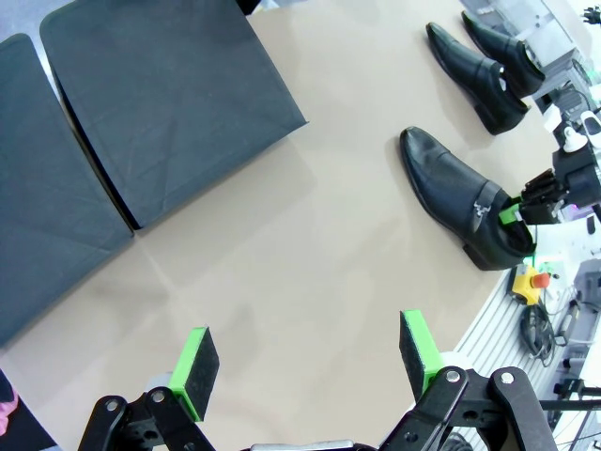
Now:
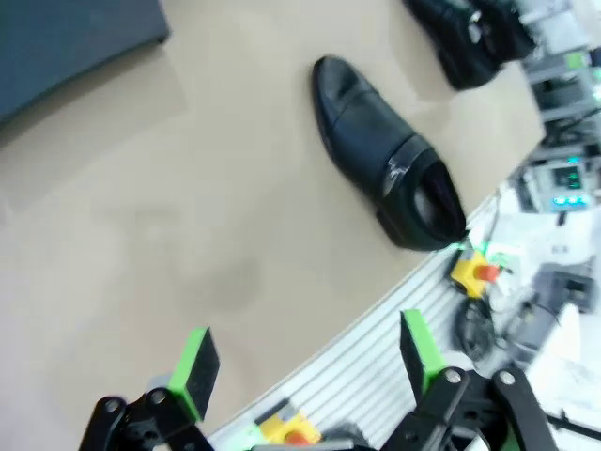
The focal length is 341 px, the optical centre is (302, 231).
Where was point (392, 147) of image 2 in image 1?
[474, 193]
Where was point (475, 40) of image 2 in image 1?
[503, 89]
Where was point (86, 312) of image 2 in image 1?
[262, 367]
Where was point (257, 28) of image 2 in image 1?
[352, 110]
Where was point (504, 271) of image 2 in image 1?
[552, 277]
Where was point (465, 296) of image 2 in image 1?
[525, 305]
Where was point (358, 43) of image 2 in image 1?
[421, 111]
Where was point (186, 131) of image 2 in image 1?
[323, 203]
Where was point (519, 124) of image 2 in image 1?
[542, 149]
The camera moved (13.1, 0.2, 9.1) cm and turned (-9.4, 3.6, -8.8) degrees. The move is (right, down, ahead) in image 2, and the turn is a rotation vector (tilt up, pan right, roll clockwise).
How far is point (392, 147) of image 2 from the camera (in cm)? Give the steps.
In image 1: (474, 193)
Lens distortion: too large to triangulate
Depth ≈ 36.1 cm
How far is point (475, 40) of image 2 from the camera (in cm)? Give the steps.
In image 1: (503, 89)
Lens distortion: too large to triangulate
Depth ≈ 43.1 cm
